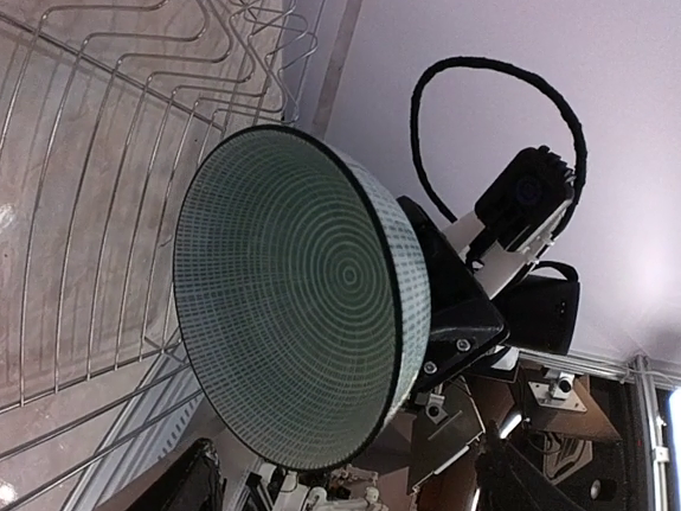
**How far is the spot at <650, 321> from me, looking through this camera?
(A) 24.6 inches (B) 69.2 inches (C) 41.2 inches**
(A) 24.6 inches

**How far is the spot at <602, 159> from me, looking through this camera?
(A) 9.0 inches (B) 13.2 inches (C) 28.2 inches (D) 19.3 inches**
(D) 19.3 inches

**How far is the spot at <641, 390> from me, looking through this camera?
(A) 16.0 inches (B) 25.3 inches (C) 6.4 inches (D) 10.1 inches**
(B) 25.3 inches

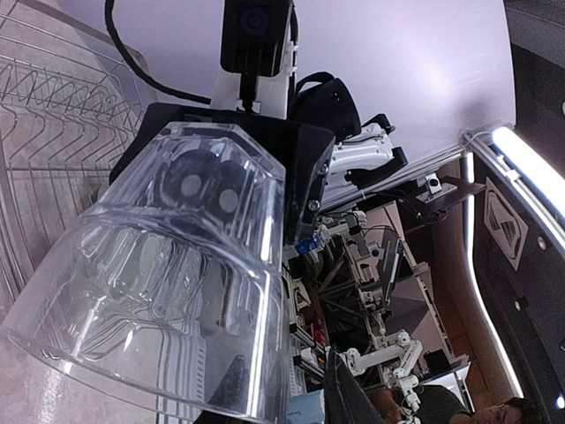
**How far is the spot at <515, 355> from me, looking through this camera?
(A) 76.7 inches (B) 126.2 inches (C) 207.7 inches (D) 341.9 inches**
(B) 126.2 inches

**How far is the spot at <500, 289> from me, looking through this camera?
(A) 74.6 inches (B) 139.2 inches**
(B) 139.2 inches

**How far is the spot at <531, 242> from me, looking through this camera?
(A) 917.6 inches (B) 446.3 inches (C) 105.6 inches (D) 217.0 inches**
(C) 105.6 inches

